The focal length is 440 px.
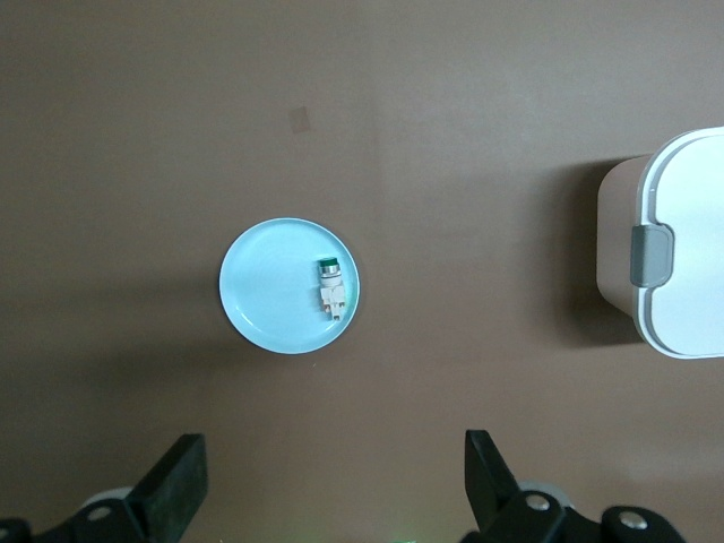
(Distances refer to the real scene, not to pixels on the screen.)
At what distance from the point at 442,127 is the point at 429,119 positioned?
0.066 feet

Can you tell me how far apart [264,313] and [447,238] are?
0.882 ft

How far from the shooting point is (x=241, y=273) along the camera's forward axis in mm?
588

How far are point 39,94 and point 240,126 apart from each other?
9.91 inches

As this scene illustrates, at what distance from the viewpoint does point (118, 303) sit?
1.960 feet

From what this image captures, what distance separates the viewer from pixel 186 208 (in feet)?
1.88

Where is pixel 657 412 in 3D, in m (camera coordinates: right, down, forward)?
(0.432, 0.201, 0.643)

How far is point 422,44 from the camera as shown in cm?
53.8

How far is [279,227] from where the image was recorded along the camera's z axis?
577 mm

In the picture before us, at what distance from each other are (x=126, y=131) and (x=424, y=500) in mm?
669

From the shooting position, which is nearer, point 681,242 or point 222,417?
point 681,242

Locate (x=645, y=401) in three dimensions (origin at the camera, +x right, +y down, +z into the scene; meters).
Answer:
(0.411, 0.183, 0.639)

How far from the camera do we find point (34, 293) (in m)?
0.59

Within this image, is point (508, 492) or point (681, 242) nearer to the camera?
point (508, 492)

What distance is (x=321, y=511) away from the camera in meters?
0.67

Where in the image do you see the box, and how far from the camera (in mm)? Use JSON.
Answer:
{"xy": [683, 255], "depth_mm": 441}

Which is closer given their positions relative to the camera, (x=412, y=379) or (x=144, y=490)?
(x=144, y=490)

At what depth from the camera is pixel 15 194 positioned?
0.57m

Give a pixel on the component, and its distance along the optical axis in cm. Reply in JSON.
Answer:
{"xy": [330, 289], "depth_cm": 56.4}
